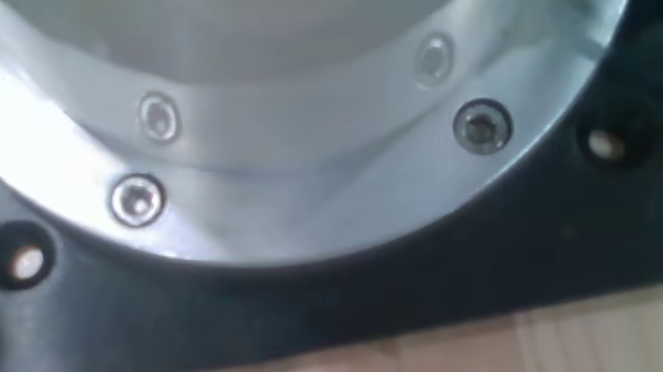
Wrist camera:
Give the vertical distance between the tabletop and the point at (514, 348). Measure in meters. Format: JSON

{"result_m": 0.000}

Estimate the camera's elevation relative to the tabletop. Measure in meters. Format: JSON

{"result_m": 0.178}

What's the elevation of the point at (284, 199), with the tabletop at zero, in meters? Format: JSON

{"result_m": 0.016}

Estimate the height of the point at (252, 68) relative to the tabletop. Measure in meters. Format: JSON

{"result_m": 0.048}

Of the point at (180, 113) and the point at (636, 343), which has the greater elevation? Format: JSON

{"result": "point at (180, 113)"}

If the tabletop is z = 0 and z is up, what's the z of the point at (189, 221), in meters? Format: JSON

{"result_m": 0.016}

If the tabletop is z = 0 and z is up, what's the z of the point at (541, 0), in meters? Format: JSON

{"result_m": 0.018}

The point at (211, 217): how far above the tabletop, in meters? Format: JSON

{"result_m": 0.016}

